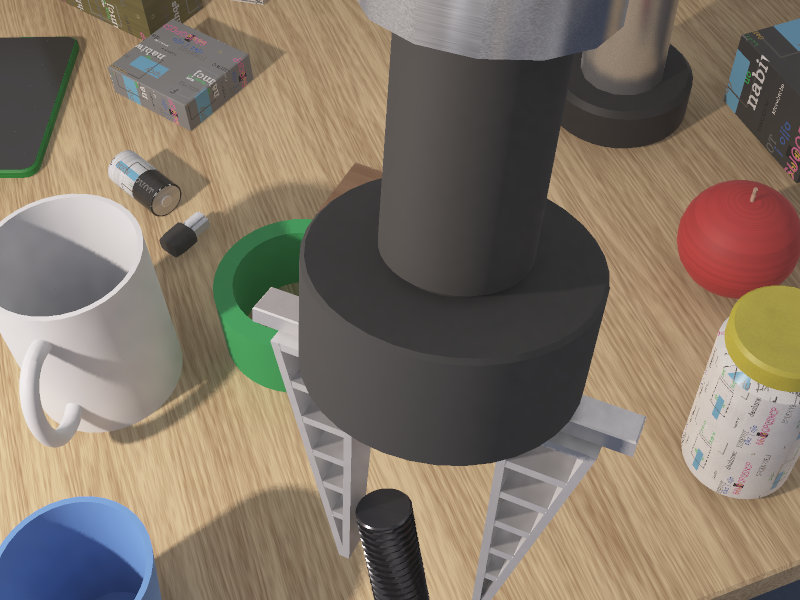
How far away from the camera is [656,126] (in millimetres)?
736

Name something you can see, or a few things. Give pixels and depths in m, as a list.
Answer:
- plug (184, 234): 0.696 m
- box (181, 74): 0.780 m

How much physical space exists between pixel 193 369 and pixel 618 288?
276 millimetres

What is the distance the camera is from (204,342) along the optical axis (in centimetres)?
65.5

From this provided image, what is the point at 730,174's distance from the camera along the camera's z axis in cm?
73.3

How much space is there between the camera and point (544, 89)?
8.80 inches

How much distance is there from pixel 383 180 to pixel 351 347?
0.136ft

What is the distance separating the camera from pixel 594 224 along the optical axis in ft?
2.321

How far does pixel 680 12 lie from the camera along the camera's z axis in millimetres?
849

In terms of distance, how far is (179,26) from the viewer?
816 millimetres

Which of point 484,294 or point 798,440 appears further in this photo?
point 798,440

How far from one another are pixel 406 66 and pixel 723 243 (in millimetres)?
437

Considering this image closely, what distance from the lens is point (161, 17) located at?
835 millimetres

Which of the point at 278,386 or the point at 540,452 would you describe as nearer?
the point at 540,452

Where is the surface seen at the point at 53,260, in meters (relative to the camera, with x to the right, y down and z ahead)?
(-0.206, -0.023, 0.617)

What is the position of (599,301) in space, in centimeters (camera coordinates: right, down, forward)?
(5.0, 0.0, 26.2)

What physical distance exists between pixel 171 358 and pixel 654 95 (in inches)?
15.04

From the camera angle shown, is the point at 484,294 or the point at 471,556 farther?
the point at 471,556
